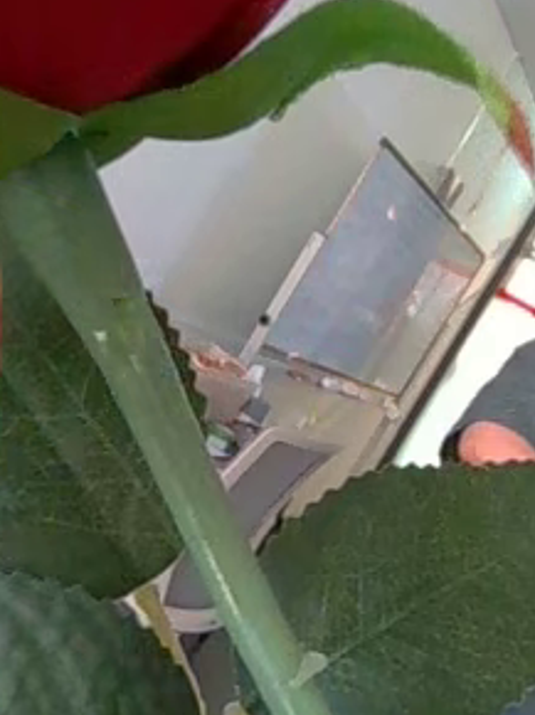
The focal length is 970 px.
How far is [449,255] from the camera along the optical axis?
17.264 ft

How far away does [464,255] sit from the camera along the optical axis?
5438 mm

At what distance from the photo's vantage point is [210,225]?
348.5 cm

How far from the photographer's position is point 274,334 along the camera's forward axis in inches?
158.82

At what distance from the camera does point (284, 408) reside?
446.3 centimetres

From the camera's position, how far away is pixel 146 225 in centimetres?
320.7

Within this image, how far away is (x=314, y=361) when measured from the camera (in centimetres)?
446.7

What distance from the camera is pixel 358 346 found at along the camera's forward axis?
188.81 inches
